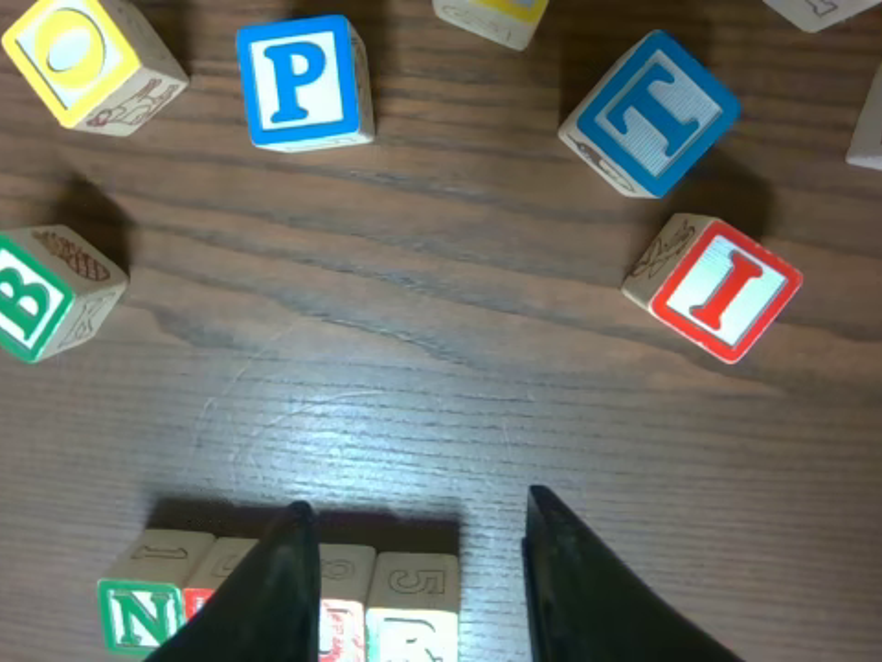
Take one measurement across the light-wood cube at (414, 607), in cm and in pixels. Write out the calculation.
Actual size ≈ 2.9 cm
Opposite edges: (368, 607), (458, 607)
Size in pixels = 458 - 368 = 90 px
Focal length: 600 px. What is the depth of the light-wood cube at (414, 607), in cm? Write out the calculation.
Distance = focal length · actual size / size in pixels = 600 · 2.9 / 90 = 19.3 cm
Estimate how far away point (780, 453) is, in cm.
19.5
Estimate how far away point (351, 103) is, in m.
0.154
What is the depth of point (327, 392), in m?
0.206
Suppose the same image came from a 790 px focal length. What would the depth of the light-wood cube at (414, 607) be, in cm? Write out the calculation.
Distance = focal length · actual size / size in pixels = 790 · 2.9 / 90 = 25.5 cm
